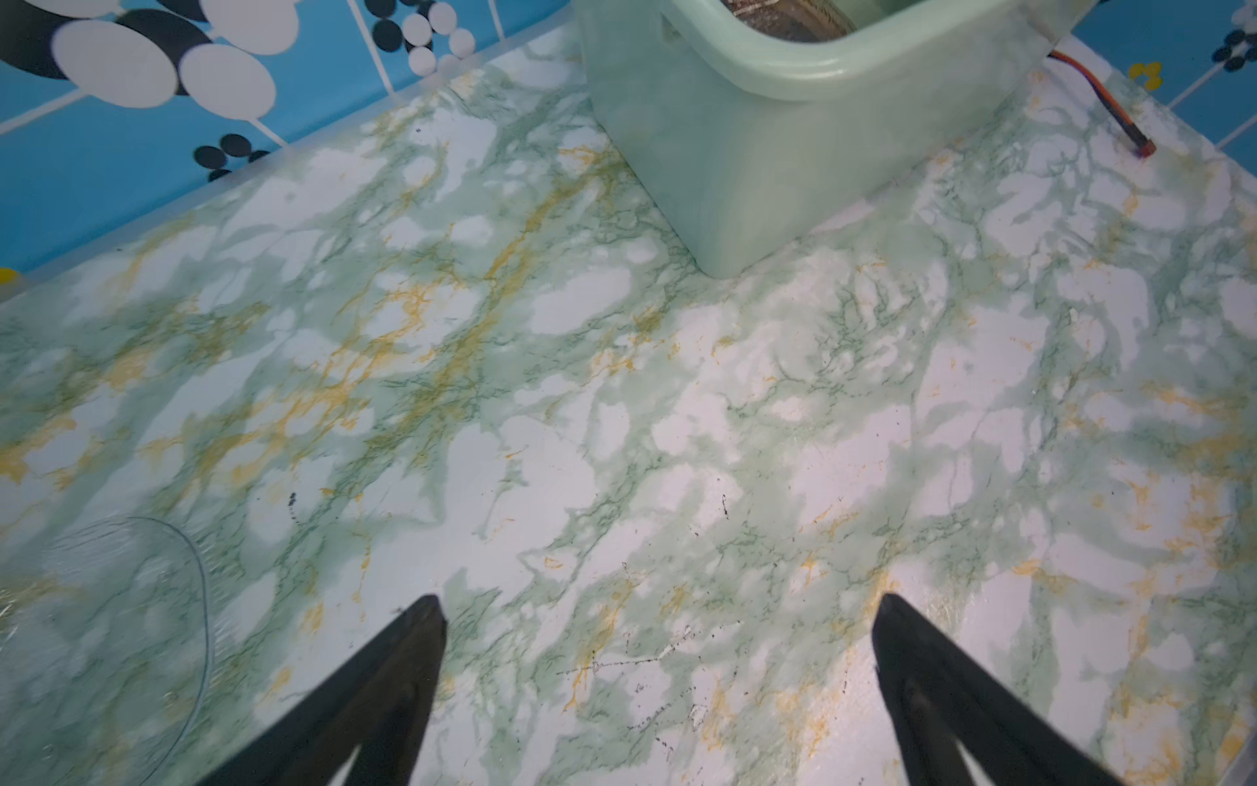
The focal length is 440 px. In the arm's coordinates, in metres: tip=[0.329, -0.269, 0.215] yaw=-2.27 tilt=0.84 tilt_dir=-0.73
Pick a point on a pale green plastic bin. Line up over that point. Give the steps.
Pale green plastic bin: at (747, 135)
Going straight down, the gripper lands at: (637, 574)
Offset right in the image ≈ 0.048 m
Offset up in the image ≈ 0.180 m
Image right, in the arm's axes = (cos(yaw), sin(yaw)) = (cos(-2.27), sin(-2.27)) = (-0.644, -0.765)
Image up, in the arm's axes = (-sin(yaw), cos(yaw)) = (0.765, -0.644)
Move = offset right × image right + offset up × image up = 0.048 × (-0.644, -0.765) + 0.180 × (0.765, -0.644) = (0.107, -0.153) m
Goal = tip + move = (0.329, -0.269) + (0.107, -0.153) = (0.436, -0.422) m
Distance to move = √(0.107² + (-0.153)²) = 0.187 m
Already lined up (within 0.02 m)? 0.187 ≥ 0.02, so no
